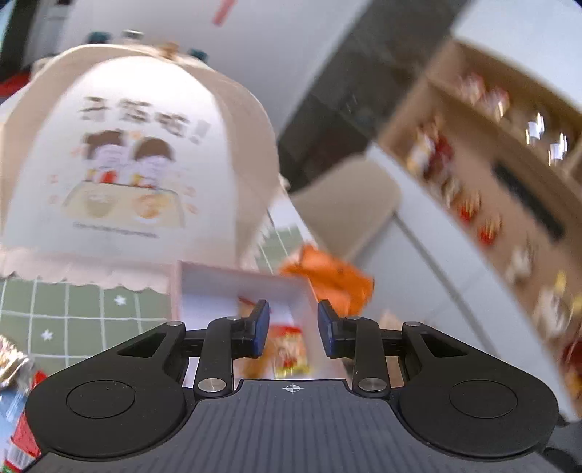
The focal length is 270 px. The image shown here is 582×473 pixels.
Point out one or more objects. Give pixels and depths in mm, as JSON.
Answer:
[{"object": "white box", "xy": [233, 287], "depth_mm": 355}]

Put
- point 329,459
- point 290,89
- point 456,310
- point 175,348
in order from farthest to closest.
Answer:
1. point 290,89
2. point 456,310
3. point 175,348
4. point 329,459

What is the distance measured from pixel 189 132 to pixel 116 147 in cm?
10.0

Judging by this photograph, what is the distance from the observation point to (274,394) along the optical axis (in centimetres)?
5.5

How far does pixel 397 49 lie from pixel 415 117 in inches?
18.15

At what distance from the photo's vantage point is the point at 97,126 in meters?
0.247

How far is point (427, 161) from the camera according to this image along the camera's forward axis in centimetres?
118.3

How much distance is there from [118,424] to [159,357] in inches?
1.09

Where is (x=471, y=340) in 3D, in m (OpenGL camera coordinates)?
(0.697, -0.389, -0.835)

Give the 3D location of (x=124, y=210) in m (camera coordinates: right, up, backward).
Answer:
(-0.208, 0.038, -0.292)

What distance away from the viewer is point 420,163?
1.189m

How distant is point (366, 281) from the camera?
438 millimetres

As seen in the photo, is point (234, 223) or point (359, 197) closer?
point (234, 223)

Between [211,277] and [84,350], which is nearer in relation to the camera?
[84,350]

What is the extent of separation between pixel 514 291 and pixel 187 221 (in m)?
1.097

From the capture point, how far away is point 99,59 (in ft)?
1.045

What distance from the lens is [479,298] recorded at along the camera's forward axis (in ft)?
2.761

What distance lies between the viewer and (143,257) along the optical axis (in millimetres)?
317
